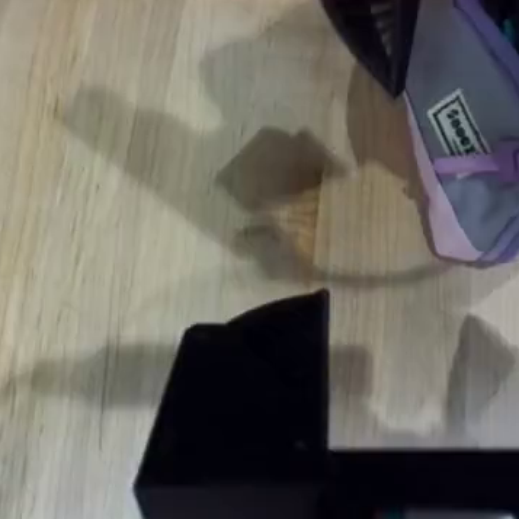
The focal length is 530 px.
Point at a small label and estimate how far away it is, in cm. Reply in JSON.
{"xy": [449, 114], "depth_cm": 26.3}
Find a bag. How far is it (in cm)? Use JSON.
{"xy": [508, 117], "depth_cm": 23.9}
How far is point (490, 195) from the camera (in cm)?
25.8
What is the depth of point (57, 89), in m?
0.28
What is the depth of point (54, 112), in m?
0.28
